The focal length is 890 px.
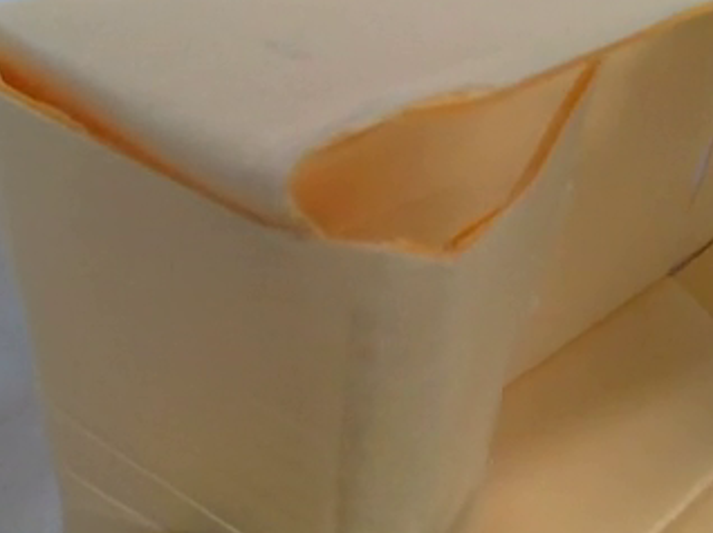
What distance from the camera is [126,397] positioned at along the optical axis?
8.0 cm

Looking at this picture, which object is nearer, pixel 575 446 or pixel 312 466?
pixel 312 466

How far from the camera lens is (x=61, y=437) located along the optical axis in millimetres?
91

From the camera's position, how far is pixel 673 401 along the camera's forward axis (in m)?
0.188

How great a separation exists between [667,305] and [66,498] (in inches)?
5.88

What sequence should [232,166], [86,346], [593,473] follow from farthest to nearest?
[593,473]
[86,346]
[232,166]

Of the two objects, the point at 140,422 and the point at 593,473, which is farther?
the point at 593,473

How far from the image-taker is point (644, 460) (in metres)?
0.177

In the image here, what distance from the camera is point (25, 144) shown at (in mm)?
67

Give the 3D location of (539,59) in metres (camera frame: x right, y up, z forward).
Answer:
(0.013, 0.015, 0.064)

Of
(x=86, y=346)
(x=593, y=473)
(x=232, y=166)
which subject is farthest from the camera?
(x=593, y=473)

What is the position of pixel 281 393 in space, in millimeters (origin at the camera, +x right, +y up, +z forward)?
(-6, -10, 68)

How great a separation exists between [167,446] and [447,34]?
44 millimetres

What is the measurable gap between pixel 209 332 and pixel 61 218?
15 millimetres

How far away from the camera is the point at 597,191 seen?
0.538ft

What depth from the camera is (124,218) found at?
0.216 feet

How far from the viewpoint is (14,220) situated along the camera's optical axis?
2.90 inches

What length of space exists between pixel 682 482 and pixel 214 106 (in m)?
0.149

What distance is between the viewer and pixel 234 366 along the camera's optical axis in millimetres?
69

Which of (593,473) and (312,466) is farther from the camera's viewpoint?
(593,473)

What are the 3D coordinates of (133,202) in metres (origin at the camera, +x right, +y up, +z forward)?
(-0.016, 0.005, 0.064)

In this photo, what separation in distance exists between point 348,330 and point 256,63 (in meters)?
0.020
